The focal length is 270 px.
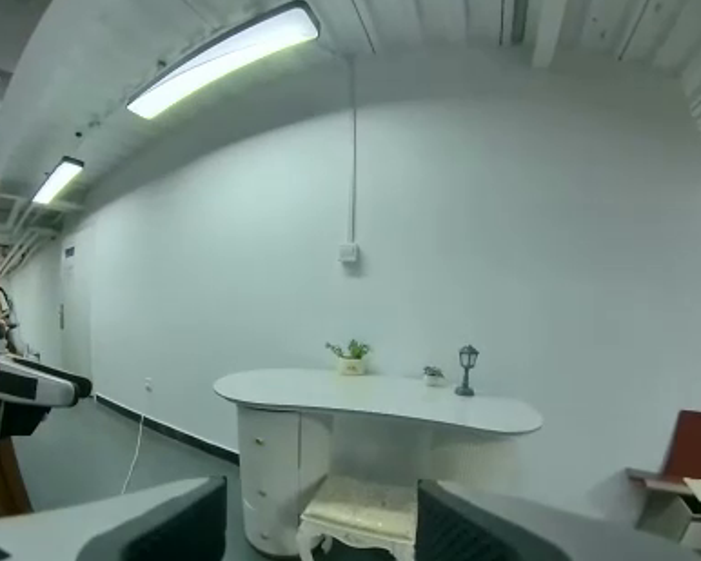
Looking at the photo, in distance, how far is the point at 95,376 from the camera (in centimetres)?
227.1

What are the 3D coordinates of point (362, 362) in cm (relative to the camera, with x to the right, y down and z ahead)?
(6.2, 38.7, 127.6)

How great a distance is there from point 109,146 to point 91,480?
10.019 feet

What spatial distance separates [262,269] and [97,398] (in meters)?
2.85

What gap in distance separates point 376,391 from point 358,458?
0.56 meters

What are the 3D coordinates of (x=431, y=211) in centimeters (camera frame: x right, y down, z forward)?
(38.9, -33.9, 134.9)

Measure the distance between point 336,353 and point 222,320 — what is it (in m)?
0.86

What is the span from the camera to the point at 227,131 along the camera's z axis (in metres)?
1.90

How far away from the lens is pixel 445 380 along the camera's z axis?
1113mm

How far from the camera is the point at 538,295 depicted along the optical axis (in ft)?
3.73

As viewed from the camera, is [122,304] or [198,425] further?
[122,304]

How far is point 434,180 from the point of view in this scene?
1365 millimetres

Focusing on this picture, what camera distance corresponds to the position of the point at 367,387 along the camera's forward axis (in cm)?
104.3

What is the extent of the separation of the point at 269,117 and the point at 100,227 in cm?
244.6

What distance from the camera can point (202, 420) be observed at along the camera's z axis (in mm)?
1641

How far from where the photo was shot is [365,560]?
0.81 metres

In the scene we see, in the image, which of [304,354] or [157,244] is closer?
[304,354]

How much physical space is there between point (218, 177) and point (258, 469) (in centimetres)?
188.9

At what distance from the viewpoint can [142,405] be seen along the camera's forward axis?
190.8 cm

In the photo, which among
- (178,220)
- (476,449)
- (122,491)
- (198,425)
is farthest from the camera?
(178,220)

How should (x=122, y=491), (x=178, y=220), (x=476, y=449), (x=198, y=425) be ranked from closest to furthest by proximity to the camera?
(x=476, y=449) < (x=122, y=491) < (x=198, y=425) < (x=178, y=220)

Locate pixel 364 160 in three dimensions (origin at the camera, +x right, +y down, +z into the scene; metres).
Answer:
(0.080, -0.653, 1.504)

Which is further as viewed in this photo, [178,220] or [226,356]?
[178,220]
